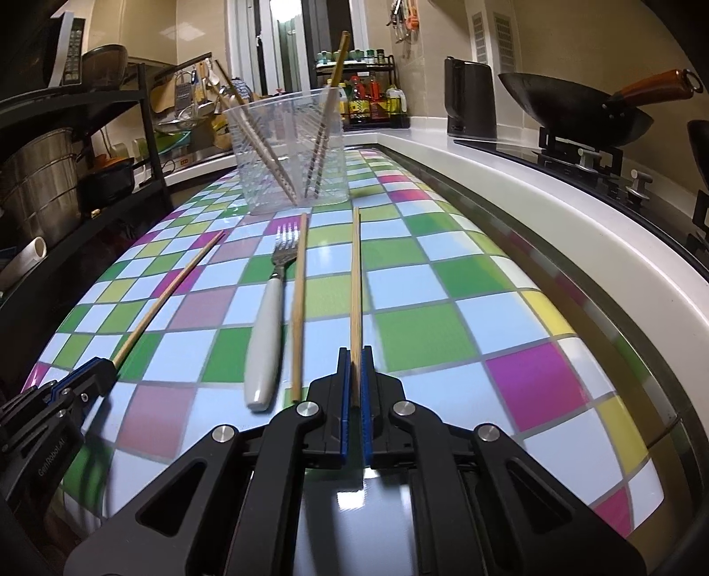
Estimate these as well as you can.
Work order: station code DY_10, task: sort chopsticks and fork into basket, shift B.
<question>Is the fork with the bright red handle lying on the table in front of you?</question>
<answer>The fork's handle is whitish grey, not red.</answer>
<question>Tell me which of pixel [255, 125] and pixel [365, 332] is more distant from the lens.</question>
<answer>Pixel [255, 125]</answer>
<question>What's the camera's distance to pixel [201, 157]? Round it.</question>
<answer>49 inches</answer>
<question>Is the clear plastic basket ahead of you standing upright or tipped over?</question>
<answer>It is standing upright.</answer>
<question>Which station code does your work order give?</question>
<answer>DY_10</answer>
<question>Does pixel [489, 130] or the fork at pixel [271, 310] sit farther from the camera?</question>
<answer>Pixel [489, 130]</answer>
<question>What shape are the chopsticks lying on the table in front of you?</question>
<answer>Long, thin and straight</answer>
